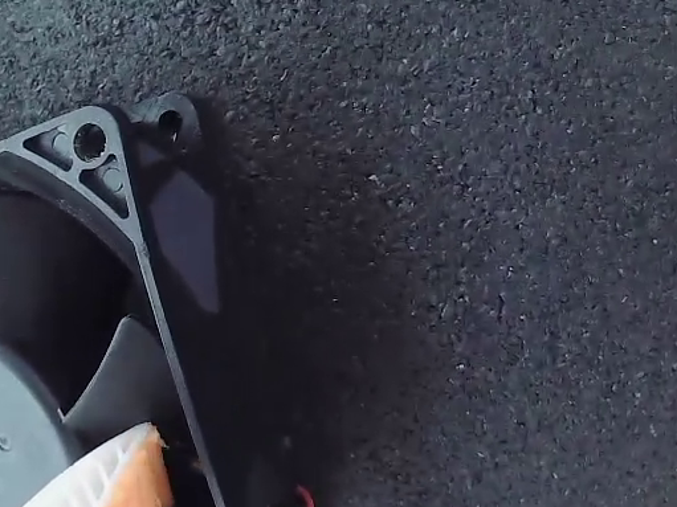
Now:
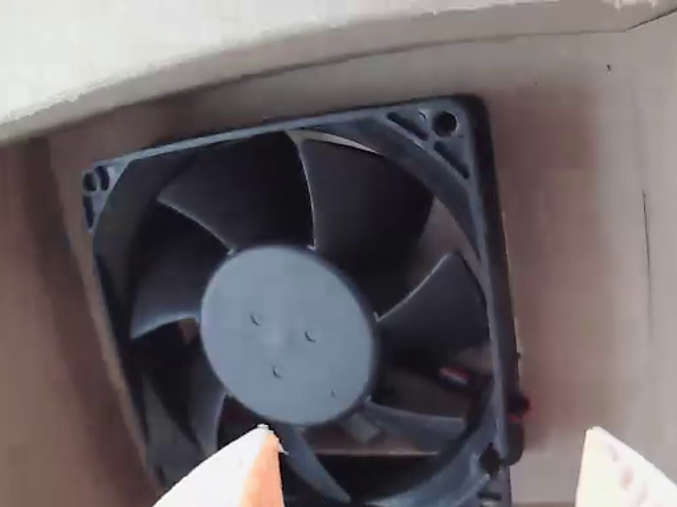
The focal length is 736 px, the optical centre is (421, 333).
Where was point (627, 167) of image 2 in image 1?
out of view
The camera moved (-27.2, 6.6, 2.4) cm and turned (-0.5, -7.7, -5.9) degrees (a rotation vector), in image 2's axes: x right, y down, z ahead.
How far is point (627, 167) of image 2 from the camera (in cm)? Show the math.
Same point in image 1: out of view, so can't triangulate
Estimated depth: about 15.9 cm
